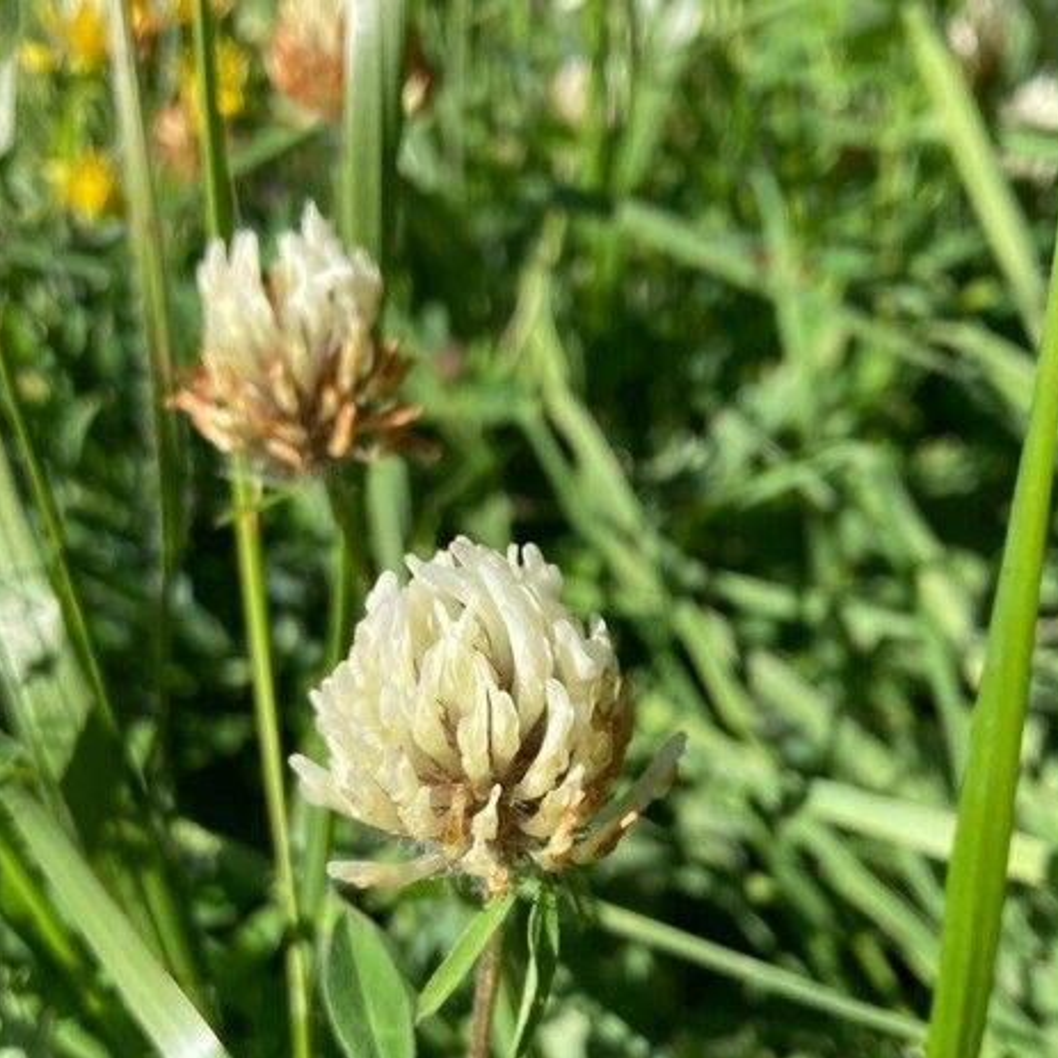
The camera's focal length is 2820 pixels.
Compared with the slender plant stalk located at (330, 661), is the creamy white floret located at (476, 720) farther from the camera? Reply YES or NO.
NO.
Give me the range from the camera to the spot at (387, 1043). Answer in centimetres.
About 19 centimetres.
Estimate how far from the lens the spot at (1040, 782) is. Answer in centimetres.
About 30 centimetres.
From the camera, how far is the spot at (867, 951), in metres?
About 0.28 metres.
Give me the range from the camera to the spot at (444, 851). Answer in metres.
About 0.18 metres.
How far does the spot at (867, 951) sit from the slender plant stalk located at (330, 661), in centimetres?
About 8 centimetres.
